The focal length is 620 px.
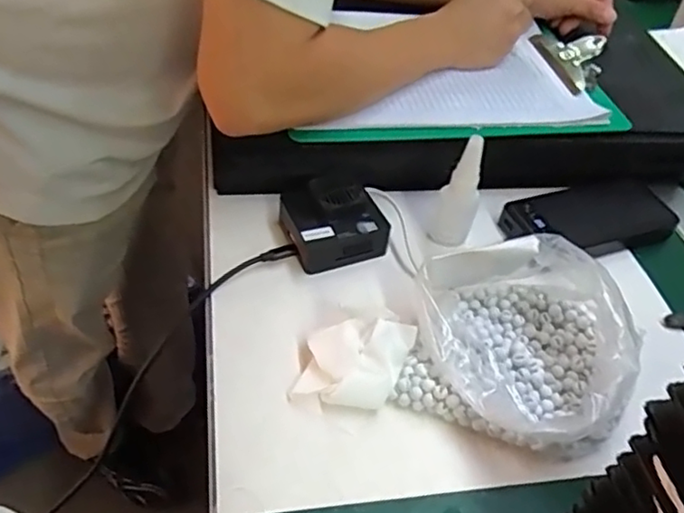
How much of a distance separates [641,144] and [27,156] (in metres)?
0.600

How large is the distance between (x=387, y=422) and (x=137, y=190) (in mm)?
478

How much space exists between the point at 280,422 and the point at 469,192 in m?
0.242

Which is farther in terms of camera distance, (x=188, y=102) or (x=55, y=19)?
(x=188, y=102)

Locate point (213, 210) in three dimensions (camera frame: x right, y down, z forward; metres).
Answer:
(-0.116, -0.042, 0.558)

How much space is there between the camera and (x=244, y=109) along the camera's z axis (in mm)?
481

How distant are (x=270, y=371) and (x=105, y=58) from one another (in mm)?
354

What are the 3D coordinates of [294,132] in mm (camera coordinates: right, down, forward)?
(-40, -104, 524)

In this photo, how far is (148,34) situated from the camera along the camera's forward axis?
0.579 m

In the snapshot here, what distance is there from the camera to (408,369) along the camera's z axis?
43.7 cm

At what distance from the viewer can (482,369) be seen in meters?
0.432

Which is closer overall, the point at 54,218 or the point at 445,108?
the point at 445,108

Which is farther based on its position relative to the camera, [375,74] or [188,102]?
[188,102]

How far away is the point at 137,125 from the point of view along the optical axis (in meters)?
0.648

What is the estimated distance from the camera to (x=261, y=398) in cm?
43.2

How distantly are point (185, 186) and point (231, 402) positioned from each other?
577 millimetres

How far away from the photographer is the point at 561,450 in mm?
413

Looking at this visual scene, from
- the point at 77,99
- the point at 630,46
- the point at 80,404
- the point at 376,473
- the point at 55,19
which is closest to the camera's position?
the point at 376,473

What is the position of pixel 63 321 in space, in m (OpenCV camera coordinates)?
(-0.353, 0.083, 0.782)

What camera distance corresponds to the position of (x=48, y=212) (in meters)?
0.661

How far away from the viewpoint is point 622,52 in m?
0.695

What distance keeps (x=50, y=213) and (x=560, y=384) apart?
53.5 cm

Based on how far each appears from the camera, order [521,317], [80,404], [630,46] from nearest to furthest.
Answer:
[521,317]
[630,46]
[80,404]
